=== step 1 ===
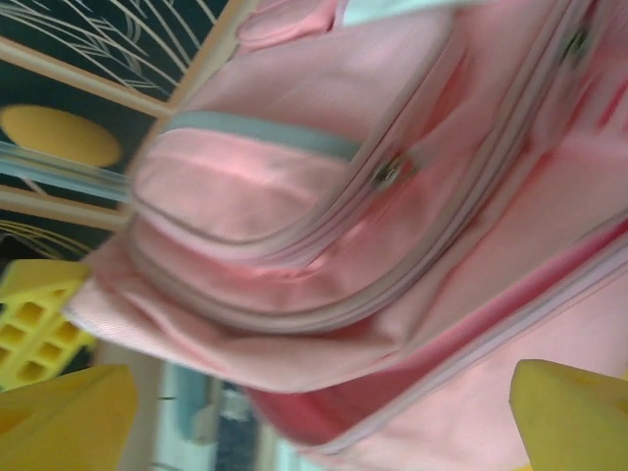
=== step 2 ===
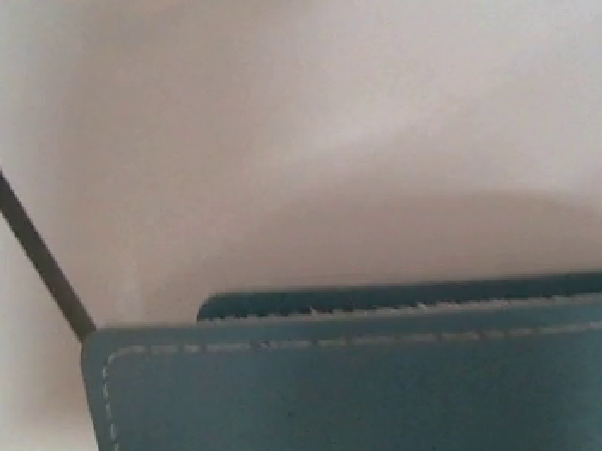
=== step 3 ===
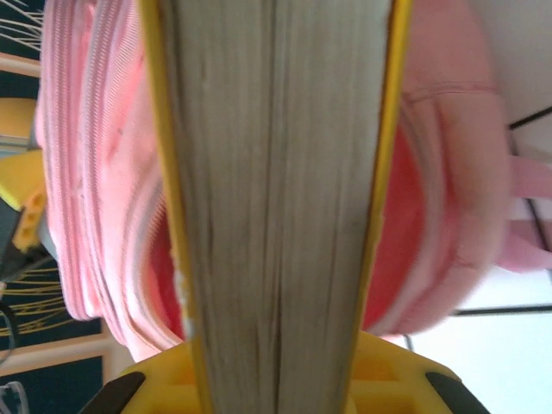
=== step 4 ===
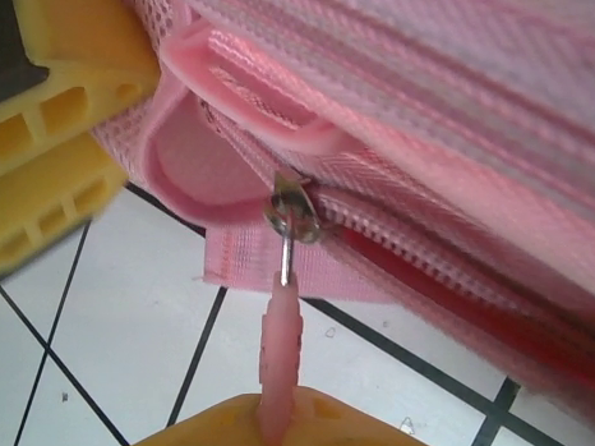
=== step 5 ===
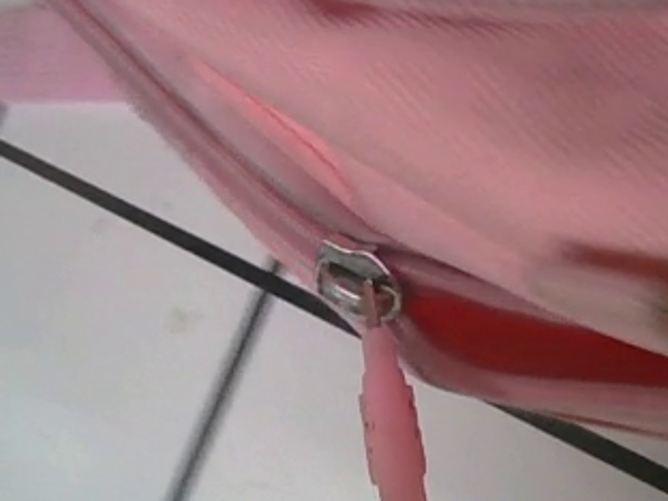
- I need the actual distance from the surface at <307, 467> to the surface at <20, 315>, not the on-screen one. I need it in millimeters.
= 89
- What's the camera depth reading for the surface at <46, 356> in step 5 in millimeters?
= 208
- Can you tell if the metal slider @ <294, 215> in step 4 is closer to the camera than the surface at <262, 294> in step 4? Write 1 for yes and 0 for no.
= 1
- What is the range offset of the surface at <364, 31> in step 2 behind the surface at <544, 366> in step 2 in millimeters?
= 27
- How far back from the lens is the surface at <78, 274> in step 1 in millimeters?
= 195
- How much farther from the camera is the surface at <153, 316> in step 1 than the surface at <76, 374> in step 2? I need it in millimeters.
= 49
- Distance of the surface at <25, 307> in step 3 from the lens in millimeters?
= 655
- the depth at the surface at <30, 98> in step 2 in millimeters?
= 115
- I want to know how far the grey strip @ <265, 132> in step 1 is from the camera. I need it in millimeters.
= 172
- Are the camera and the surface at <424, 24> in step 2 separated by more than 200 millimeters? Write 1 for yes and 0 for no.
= 0
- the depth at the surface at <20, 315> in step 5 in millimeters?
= 215
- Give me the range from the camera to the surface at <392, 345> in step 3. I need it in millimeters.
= 72
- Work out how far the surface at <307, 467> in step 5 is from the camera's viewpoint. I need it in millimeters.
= 170
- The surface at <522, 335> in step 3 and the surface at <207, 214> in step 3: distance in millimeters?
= 212
